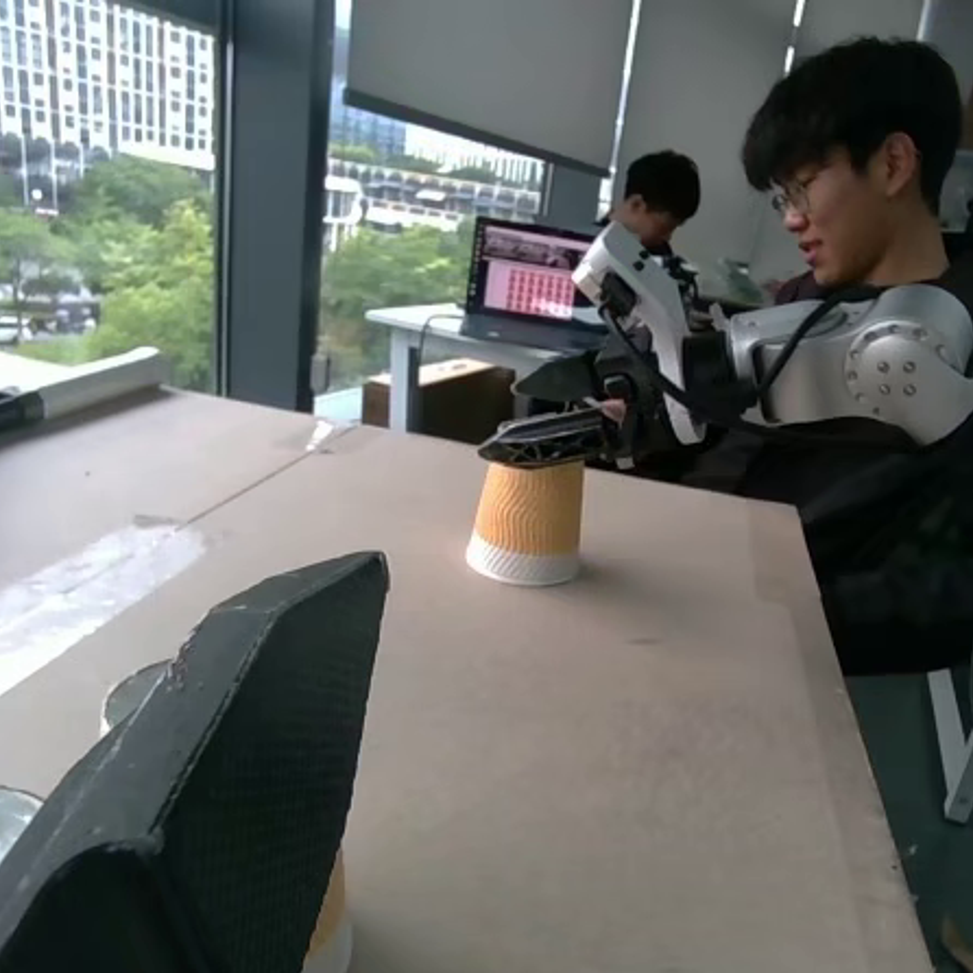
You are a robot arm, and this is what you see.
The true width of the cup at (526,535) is 2 in.
